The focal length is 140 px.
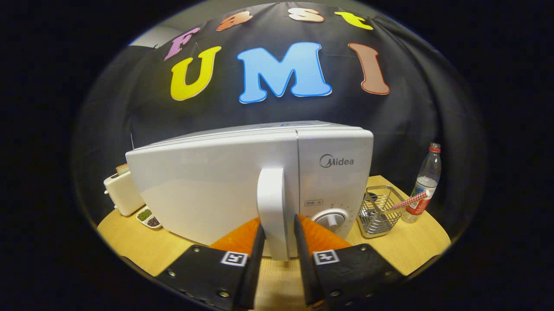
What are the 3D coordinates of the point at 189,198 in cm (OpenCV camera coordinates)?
(-11.4, 5.3, 14.5)

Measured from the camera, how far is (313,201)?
0.444 ft

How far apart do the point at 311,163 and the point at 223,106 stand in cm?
52.3

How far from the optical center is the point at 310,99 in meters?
0.461

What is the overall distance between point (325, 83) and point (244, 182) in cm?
50.0

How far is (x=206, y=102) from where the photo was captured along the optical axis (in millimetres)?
491

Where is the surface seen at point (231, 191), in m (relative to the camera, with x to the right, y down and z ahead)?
(-0.050, 0.036, 0.135)

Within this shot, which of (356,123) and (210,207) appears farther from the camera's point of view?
(356,123)

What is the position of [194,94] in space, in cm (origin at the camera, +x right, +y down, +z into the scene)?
(-38.2, -34.1, 47.6)

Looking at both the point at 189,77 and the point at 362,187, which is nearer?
the point at 362,187

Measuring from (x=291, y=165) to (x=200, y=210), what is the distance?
0.439ft

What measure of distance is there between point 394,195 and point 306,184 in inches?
10.83

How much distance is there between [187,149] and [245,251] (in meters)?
0.120

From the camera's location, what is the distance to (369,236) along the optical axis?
0.679 feet

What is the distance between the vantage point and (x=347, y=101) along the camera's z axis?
0.439 meters

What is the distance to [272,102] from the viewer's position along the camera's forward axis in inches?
19.05

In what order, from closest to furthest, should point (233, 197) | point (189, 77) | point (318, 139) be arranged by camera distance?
1. point (318, 139)
2. point (233, 197)
3. point (189, 77)

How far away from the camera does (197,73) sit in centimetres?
44.0

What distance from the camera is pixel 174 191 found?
0.145 m

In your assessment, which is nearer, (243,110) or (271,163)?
(271,163)

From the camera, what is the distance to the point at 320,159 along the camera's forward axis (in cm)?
11.9

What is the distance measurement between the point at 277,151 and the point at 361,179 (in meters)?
0.090

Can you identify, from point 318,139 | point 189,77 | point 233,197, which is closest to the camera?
point 318,139
